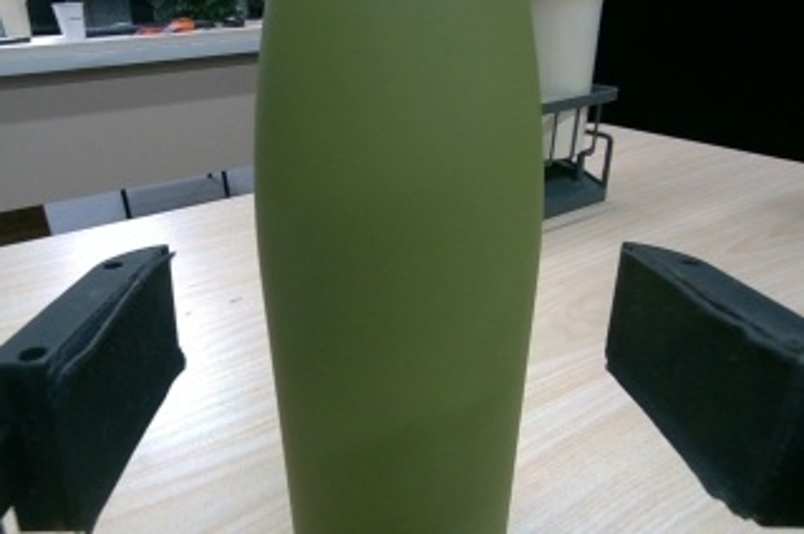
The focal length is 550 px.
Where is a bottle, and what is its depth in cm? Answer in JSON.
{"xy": [396, 232], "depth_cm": 11.0}
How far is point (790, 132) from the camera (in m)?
1.084
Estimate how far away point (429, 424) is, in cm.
13.1
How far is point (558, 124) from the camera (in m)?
0.461
